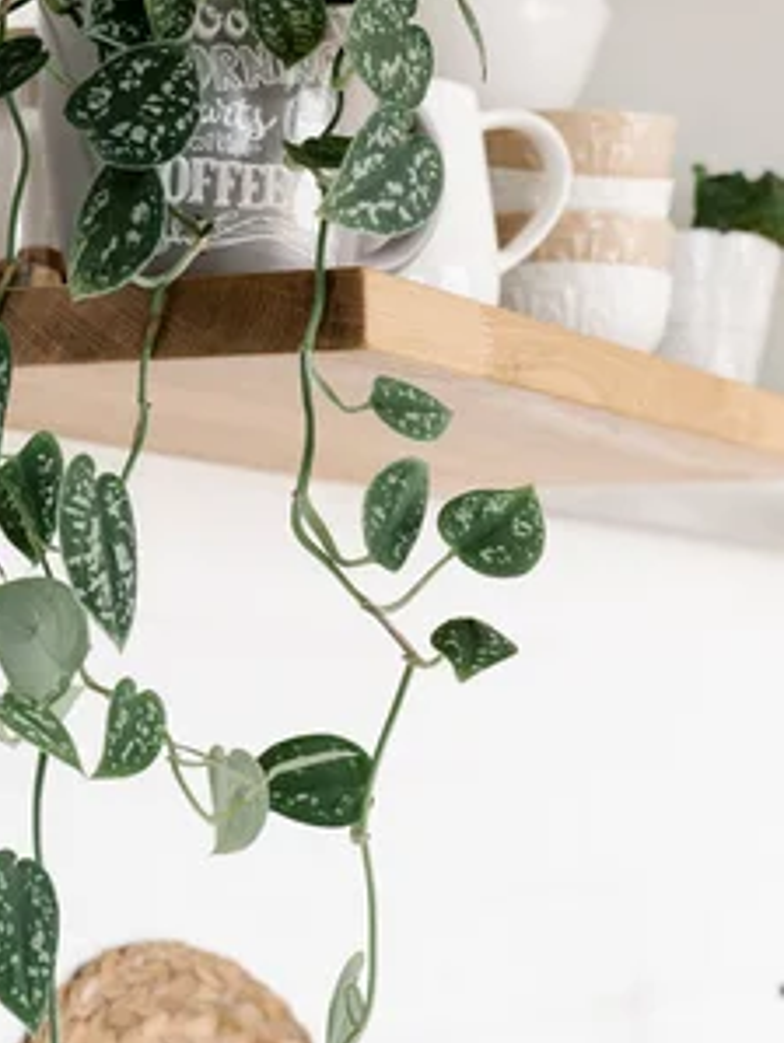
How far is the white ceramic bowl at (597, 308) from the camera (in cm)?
253.4
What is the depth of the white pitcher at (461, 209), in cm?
220.9
